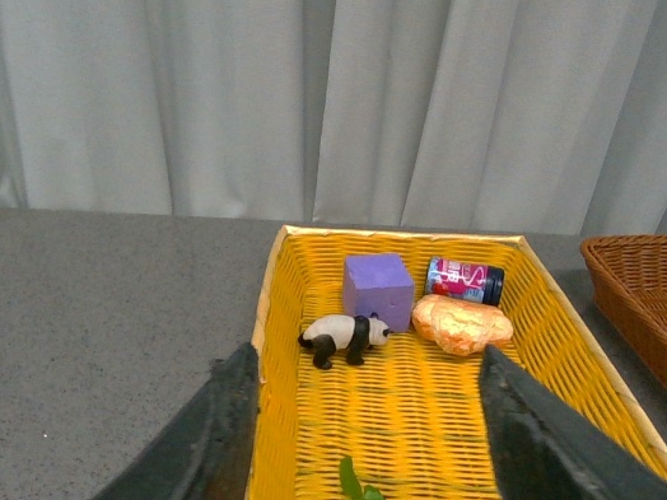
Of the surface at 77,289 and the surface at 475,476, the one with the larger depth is the surface at 77,289.
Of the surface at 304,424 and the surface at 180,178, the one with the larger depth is the surface at 180,178.
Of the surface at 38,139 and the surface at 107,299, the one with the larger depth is the surface at 38,139.
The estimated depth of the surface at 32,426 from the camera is 39.7 centimetres.
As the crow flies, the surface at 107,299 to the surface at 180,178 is 21.7 centimetres.
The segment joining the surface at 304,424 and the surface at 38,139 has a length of 51.8 centimetres.
